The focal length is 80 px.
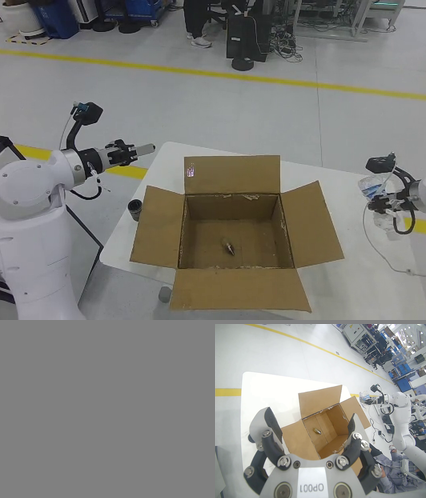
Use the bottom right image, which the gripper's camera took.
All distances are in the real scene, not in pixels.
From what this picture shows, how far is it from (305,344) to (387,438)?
12.631 feet

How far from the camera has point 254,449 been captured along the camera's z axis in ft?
1.173

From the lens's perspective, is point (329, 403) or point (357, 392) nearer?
point (329, 403)

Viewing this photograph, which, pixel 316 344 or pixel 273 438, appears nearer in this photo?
pixel 273 438

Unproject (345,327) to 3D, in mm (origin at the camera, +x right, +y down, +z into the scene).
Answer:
(1586, -4360, 3839)

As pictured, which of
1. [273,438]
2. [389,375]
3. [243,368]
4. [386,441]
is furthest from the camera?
[389,375]

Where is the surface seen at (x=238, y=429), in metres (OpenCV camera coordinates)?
(-0.796, 0.201, 0.772)

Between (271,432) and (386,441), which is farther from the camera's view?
(386,441)

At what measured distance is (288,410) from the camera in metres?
0.506

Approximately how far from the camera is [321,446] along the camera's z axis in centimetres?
51.9

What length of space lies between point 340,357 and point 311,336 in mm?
1203

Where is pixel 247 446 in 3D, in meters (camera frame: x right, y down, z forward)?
(-0.317, 0.172, 0.349)

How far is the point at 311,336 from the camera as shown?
7.415 feet

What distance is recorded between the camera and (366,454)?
79mm

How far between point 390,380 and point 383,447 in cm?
684.4

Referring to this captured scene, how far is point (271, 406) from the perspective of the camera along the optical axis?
1.527 ft

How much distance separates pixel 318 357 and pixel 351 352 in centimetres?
286.0

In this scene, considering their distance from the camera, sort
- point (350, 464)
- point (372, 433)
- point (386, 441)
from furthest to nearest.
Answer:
point (386, 441) → point (372, 433) → point (350, 464)

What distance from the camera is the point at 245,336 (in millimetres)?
1173

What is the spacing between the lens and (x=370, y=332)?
3.450 meters

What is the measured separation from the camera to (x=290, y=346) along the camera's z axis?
5.396ft

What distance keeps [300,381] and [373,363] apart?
21.817ft

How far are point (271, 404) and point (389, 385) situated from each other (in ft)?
25.386
